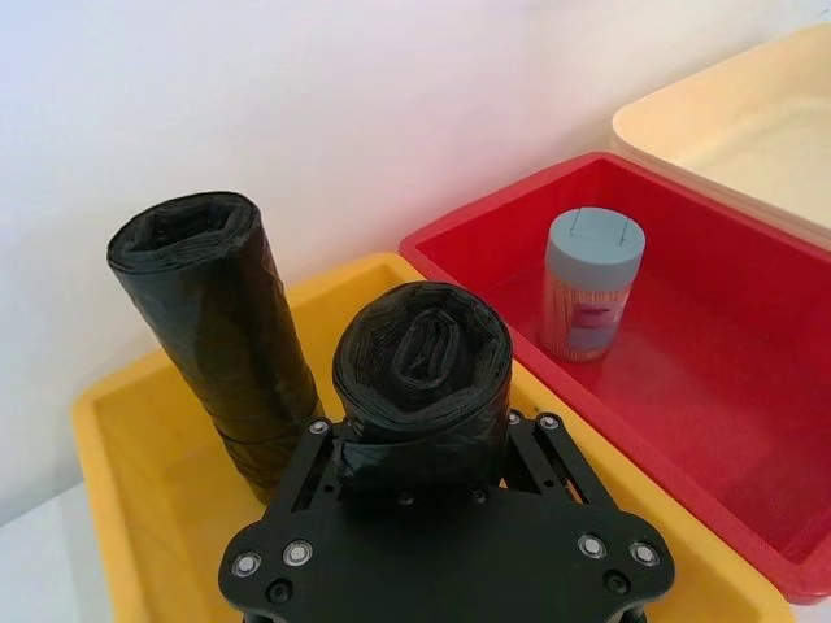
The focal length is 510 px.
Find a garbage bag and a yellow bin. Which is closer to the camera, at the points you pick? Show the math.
Garbage bag: pixel (191, 260), depth ≈ 15.1 cm
Yellow bin: pixel (169, 496), depth ≈ 26.3 cm
Compare the depths: 15.1 < 26.3
Closer: garbage bag
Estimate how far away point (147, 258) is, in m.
0.152
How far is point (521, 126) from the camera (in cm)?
35.8
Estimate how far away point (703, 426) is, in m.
0.276
